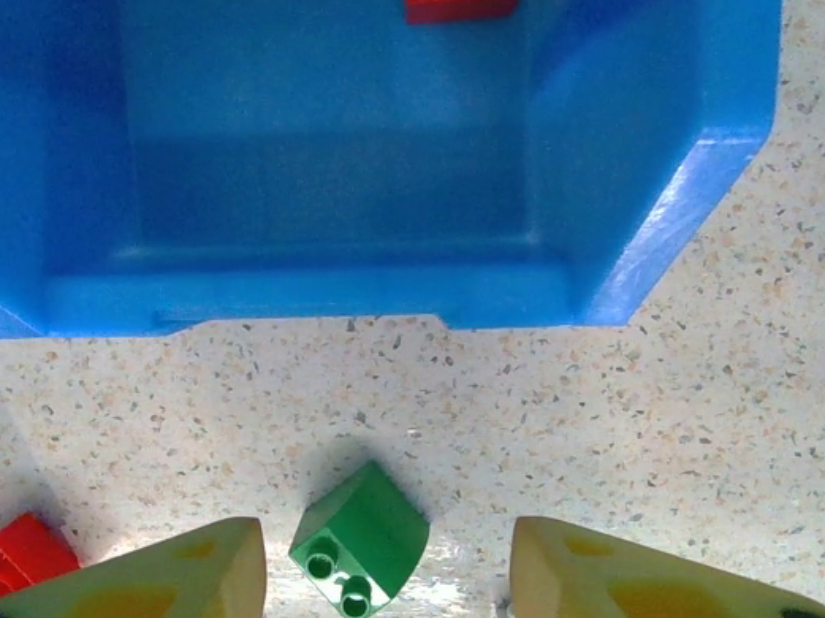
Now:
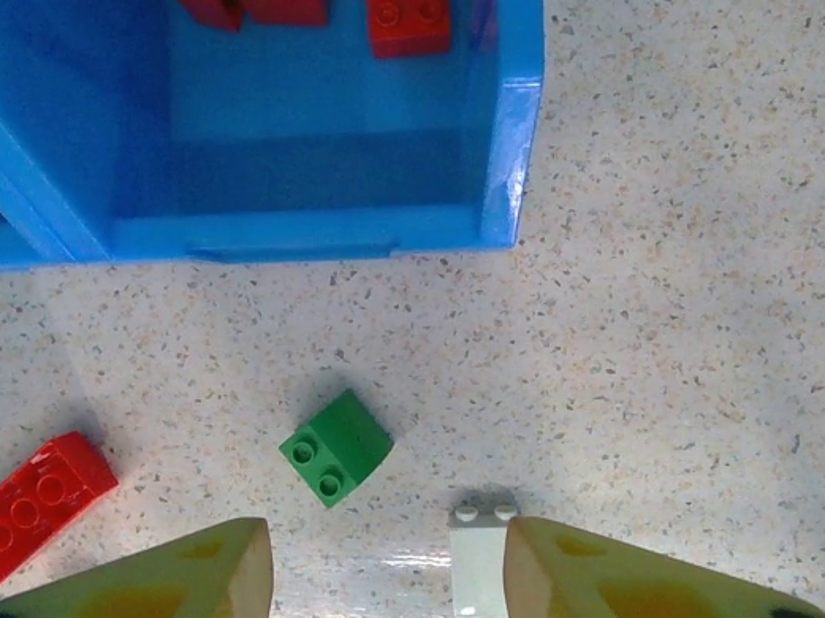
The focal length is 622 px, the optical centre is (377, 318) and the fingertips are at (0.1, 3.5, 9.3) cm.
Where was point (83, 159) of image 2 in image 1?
out of view
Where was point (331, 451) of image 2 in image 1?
[355, 558]
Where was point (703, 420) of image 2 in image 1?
[817, 500]
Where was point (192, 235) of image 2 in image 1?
[157, 298]
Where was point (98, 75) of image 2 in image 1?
[9, 67]
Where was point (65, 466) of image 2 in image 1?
[13, 568]
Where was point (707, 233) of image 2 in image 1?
out of view
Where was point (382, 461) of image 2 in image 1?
[419, 560]
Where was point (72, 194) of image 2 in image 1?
out of view
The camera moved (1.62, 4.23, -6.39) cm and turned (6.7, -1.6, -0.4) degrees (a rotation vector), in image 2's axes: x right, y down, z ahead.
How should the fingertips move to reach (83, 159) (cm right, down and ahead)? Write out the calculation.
In image 1: out of view, so can't triangulate
Depth by eye: about 20.5 cm
Right of the camera = (x - centre x) * depth / focal length = (83 - 377) * 20.5 / 622 = -9.7 cm
Down from the camera = (y - centre y) * depth / focal length = (159 - 318) * 20.5 / 622 = -5.2 cm
Offset = (right, down, depth) - fingertips = (-9.7, -5.2, 20.5) - (0.1, 3.5, 9.3) = (-9.8, -8.7, 11.2) cm
Between the fingers? no
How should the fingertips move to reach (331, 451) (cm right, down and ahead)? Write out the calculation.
In image 1: (355, 558)
Lens distortion: small
Corrected for the turn = (355, 558) rotated by (-6.7, 1.6, 0.4) degrees = (370, 646)
Disparity in y = 646 - 451 = 195 px
Pixels from centre = 646 - 318 = 328 px
Depth = (focal length * move down - pixels from centre * move ahead) / disparity = (622 * 4.23 - 328 * (-6.39)) / 195 = (2631.06 - (-2095.92)) / 195 = 4726.98 / 195 = 24.2 cm
Right of the camera = (x - centre x) * depth / focal length = (331 - 377) * 24.2 / 622 = -1.8 cm
Down from the camera = (y - centre y) * depth / focal length = (451 - 318) * 24.2 / 622 = 5.2 cm
Offset = (right, down, depth) - fingertips = (-1.8, 5.2, 24.2) - (0.1, 3.5, 9.3) = (-1.9, 1.7, 14.9) cm
Between the fingers? no
